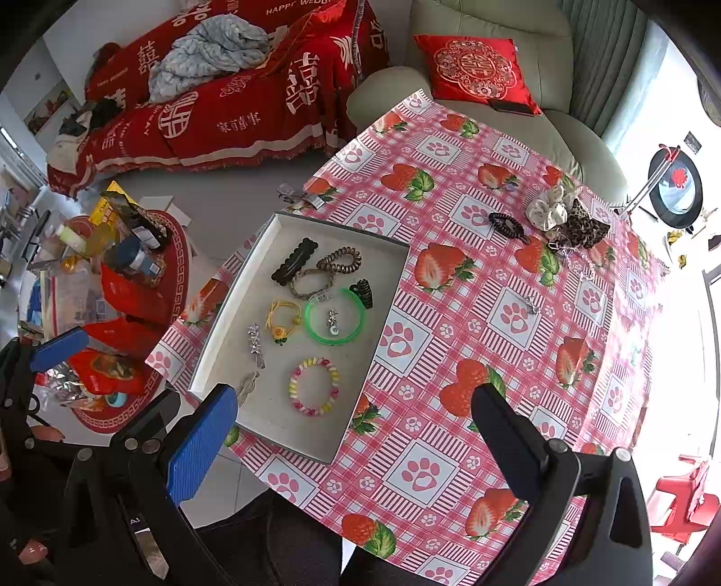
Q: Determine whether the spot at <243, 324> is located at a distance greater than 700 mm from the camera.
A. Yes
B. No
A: B
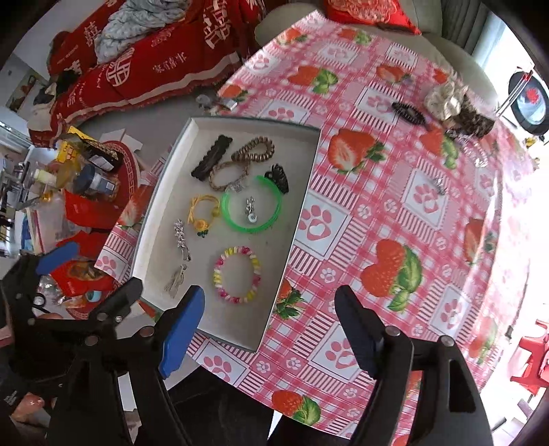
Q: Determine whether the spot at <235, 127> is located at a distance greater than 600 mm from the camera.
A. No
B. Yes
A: A
